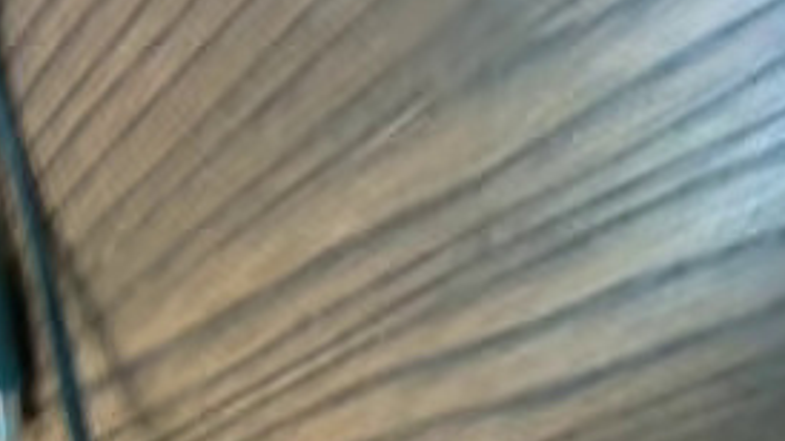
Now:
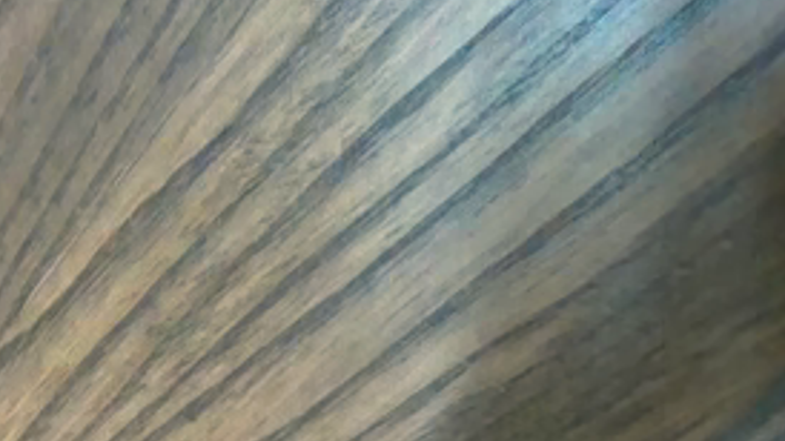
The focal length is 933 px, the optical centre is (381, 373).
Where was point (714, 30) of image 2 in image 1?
out of view
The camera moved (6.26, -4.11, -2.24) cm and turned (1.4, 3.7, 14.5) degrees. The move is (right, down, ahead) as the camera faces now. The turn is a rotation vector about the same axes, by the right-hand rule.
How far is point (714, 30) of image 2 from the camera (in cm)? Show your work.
Match in image 1: out of view, so can't triangulate
Estimated depth ~ 9.4 cm
